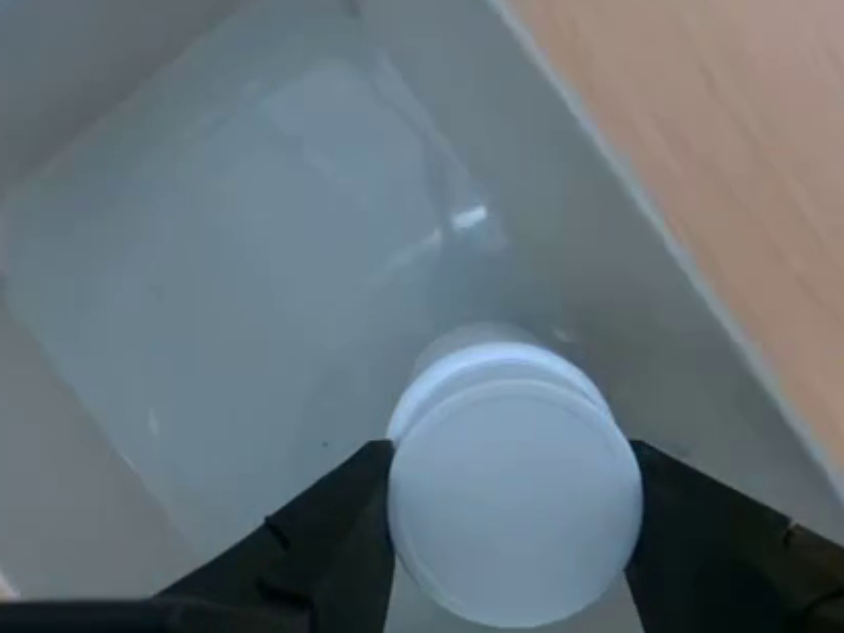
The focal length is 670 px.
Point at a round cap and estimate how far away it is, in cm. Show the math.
Position in the image: (513, 476)
Edges: (514, 380), (514, 625)
Apparent size = 625 - 380 = 245 px
True size ≈ 3.5 cm
Distance = focal length * true size / apparent size = 670 * 3.5 / 245 = 9.6 cm
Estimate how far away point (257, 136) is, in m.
0.179
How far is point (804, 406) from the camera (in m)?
0.180
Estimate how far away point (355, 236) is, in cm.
18.0
